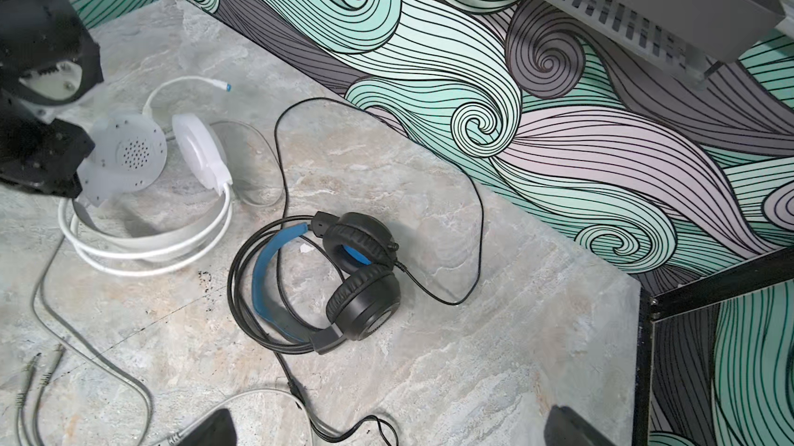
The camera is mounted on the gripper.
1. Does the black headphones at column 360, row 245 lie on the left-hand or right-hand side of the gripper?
left
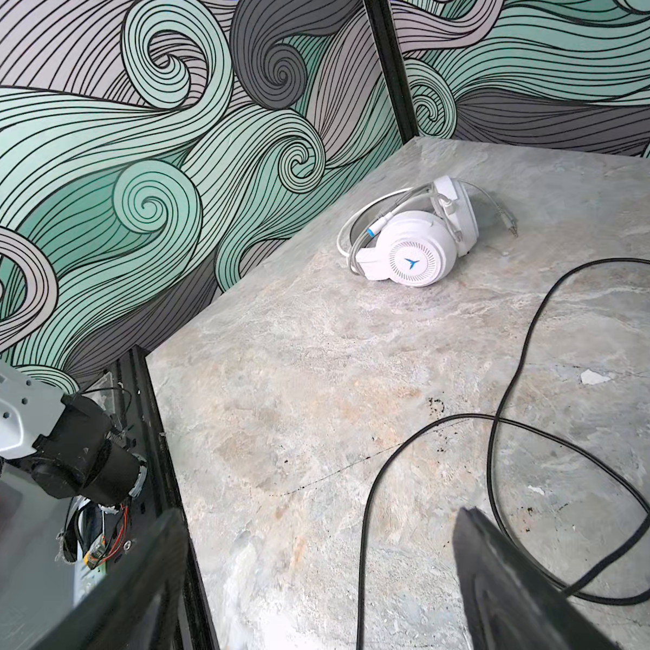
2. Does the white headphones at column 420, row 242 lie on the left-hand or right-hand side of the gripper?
right
